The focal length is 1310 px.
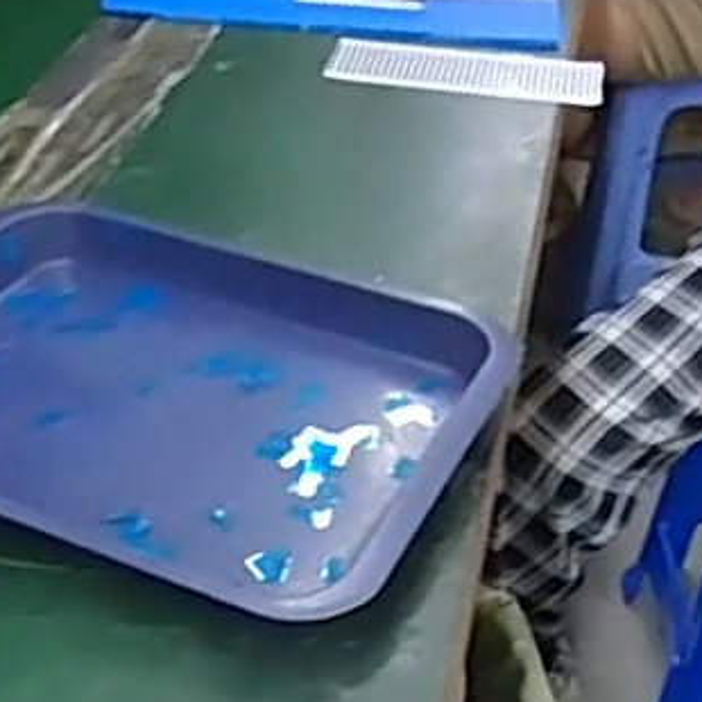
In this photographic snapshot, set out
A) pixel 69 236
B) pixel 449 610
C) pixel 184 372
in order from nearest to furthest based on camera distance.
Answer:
pixel 449 610, pixel 184 372, pixel 69 236

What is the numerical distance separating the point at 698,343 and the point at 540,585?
0.851 ft

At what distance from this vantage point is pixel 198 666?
1.553 ft

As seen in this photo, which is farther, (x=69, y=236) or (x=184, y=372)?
(x=69, y=236)

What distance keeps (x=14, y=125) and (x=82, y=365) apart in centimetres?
28.4

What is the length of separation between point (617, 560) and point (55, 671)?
1.16 meters

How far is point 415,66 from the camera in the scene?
0.94 m

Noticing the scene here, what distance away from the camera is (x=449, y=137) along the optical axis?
857 millimetres

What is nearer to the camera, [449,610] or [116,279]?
[449,610]

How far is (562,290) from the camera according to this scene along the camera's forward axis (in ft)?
6.44

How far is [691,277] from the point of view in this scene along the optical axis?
1090 millimetres

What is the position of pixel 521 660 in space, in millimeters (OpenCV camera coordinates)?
(111, 202, 837)

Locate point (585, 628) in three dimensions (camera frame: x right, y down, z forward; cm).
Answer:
(26.6, 31.5, 145.6)

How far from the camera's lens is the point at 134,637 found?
48.6 cm

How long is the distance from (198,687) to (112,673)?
0.03m

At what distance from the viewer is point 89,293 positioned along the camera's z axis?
2.232ft

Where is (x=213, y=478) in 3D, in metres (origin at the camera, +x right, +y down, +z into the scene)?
(-0.059, 0.055, 0.560)

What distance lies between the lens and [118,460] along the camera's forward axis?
0.57 meters

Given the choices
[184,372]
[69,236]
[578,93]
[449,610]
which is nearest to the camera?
[449,610]

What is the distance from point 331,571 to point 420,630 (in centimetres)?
4.4

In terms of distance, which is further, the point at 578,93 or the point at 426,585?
the point at 578,93

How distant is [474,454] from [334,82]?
1.379ft

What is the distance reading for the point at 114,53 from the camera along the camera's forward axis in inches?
36.95
